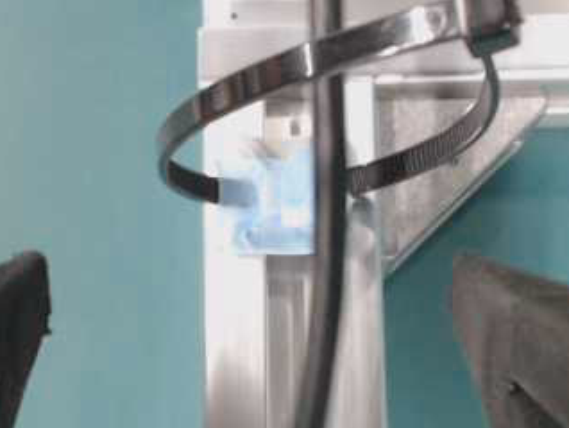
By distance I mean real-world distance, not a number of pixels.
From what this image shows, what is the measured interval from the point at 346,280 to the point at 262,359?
18mm

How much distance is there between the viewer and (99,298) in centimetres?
21.2

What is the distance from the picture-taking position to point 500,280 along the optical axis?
138 millimetres

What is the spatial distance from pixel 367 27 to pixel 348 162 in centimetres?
5.7

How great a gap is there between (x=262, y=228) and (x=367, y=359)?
0.086 ft

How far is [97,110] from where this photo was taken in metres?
0.221

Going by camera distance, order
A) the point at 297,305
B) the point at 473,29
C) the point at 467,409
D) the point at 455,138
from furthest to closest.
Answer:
1. the point at 467,409
2. the point at 297,305
3. the point at 455,138
4. the point at 473,29

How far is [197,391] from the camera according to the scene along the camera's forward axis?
208 millimetres

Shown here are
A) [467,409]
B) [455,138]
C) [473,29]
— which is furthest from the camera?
[467,409]

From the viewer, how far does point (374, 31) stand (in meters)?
0.130

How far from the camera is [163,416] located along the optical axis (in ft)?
0.680

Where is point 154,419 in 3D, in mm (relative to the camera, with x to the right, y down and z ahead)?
(-23, 37, 207)

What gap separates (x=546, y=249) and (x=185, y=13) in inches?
3.20

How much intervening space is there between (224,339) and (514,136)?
0.192 feet

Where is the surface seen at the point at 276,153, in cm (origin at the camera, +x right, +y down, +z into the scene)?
(-0.1, -1.0, 18.3)

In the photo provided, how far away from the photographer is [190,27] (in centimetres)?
22.4

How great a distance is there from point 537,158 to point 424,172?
0.050 m

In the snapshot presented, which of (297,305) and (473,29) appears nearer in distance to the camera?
(473,29)

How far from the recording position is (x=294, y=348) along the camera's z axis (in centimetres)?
18.6

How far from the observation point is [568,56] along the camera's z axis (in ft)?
0.629

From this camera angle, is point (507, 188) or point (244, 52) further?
point (507, 188)

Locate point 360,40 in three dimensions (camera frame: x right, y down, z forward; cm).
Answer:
(0.8, -1.9, 13.0)

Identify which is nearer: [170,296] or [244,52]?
[244,52]
